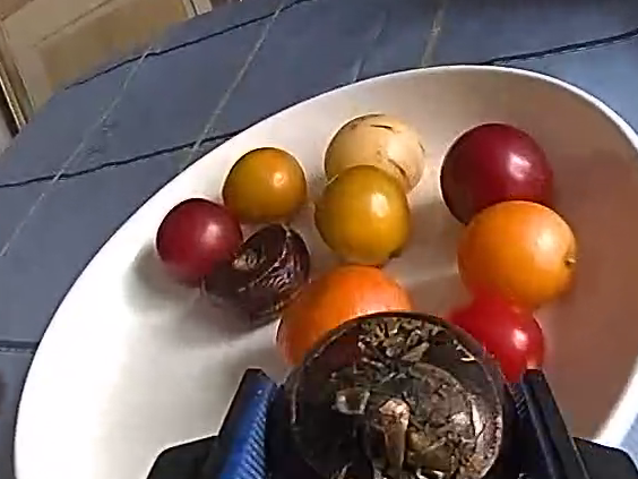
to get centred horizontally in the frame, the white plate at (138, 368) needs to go right.
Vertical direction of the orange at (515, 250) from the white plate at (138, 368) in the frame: up
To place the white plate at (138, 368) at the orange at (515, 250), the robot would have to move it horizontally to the right in the image.
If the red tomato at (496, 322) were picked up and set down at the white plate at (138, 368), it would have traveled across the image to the left.
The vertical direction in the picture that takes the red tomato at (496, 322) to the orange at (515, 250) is up.
